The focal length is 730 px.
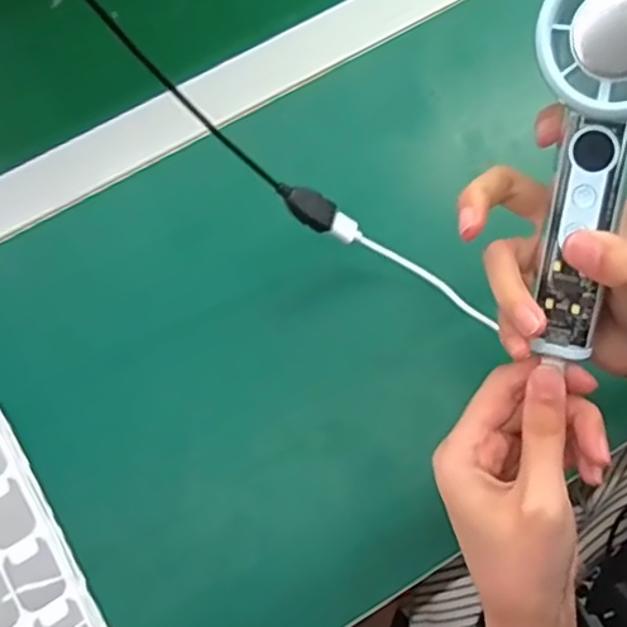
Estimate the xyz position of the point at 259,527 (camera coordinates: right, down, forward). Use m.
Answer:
(-0.025, 0.119, 0.431)

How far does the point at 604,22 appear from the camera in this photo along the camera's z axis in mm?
239

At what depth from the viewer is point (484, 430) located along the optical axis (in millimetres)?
300

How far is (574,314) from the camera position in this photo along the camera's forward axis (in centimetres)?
28.5

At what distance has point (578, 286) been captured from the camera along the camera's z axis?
0.28 m

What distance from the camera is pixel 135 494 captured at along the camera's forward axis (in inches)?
17.57

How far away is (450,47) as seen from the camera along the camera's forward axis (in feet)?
1.44

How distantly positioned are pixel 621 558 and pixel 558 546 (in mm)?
242

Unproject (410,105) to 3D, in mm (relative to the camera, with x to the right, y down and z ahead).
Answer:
(64, -133, 457)

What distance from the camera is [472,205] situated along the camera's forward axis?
0.896ft

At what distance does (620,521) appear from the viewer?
51.6cm

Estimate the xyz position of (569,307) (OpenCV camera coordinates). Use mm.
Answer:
(105, -3, 285)

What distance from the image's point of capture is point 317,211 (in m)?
0.41
